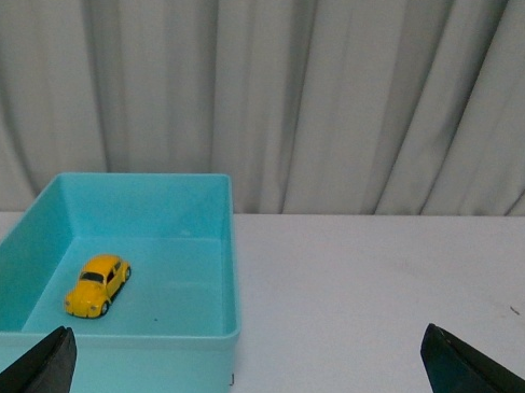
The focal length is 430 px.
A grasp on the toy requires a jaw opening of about 43 mm.
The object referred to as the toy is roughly 82 mm long.
